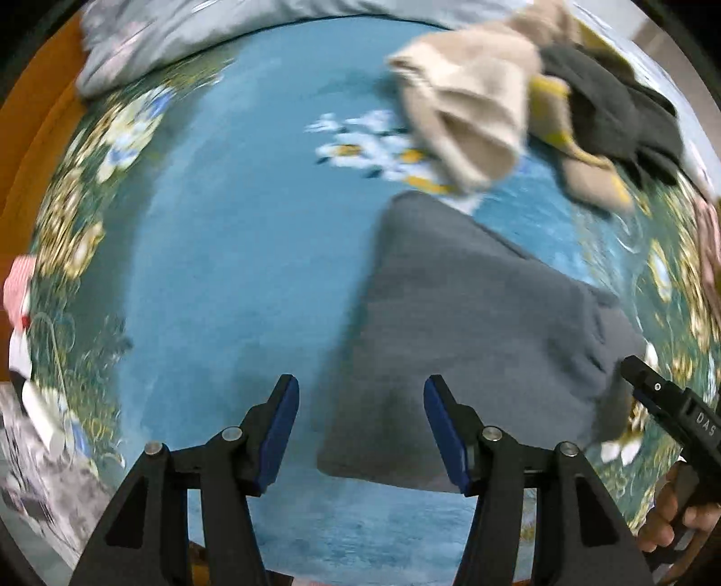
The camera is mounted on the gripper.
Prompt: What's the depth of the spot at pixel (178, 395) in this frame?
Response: 22.0 cm

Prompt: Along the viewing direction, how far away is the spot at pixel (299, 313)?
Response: 21.9 cm

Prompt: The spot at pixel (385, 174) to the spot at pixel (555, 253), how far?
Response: 17.8 cm

